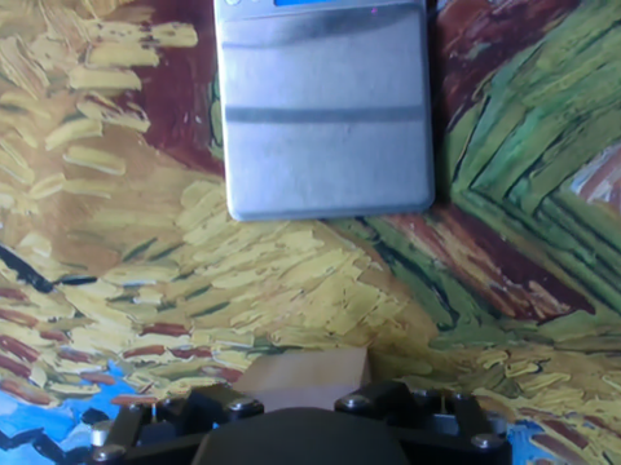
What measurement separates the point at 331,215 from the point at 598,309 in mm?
133

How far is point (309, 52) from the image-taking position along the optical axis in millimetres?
278

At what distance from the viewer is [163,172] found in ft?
0.992

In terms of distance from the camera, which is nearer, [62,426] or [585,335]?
[585,335]

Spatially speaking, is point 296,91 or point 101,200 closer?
point 296,91

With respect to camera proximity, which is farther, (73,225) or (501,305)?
(73,225)

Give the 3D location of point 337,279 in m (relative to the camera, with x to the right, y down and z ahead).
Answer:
(0.013, 0.024, 0.294)

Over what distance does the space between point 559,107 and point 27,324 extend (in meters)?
0.294

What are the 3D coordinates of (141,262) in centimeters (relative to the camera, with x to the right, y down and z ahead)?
(-8.9, 1.6, 30.7)

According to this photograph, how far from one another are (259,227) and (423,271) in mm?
85

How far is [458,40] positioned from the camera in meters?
0.280

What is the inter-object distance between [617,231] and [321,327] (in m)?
0.148

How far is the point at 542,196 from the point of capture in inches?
10.98

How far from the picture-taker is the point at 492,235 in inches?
11.11

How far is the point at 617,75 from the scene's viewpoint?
0.273 metres

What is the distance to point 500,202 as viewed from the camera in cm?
28.1

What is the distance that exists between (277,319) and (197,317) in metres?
0.042

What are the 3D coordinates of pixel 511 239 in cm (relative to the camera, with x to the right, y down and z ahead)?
(9.6, 0.3, 28.1)

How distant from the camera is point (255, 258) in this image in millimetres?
299

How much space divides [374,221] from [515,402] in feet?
0.363

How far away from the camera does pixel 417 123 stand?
0.274 metres
